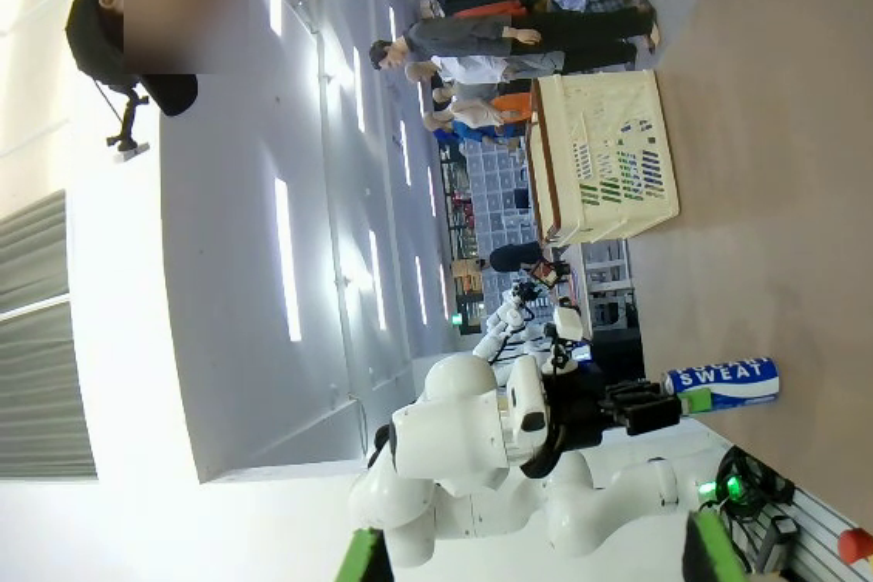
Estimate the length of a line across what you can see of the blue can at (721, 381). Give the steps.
True size ≈ 4.8 cm
Opposite edges: (719, 364), (726, 409)
Apparent size = √((726 − 719)² + (409 − 364)²) = 46 px
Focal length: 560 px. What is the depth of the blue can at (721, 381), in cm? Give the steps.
Distance = focal length × true size / apparent size = 560 × 4.8 / 46 = 58.4 cm
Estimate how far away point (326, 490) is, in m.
2.23
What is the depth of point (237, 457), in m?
2.65
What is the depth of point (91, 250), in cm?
220.7
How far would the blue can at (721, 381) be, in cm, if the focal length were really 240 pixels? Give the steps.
Distance = focal length × true size / apparent size = 240 × 4.8 / 46 = 25.0 cm
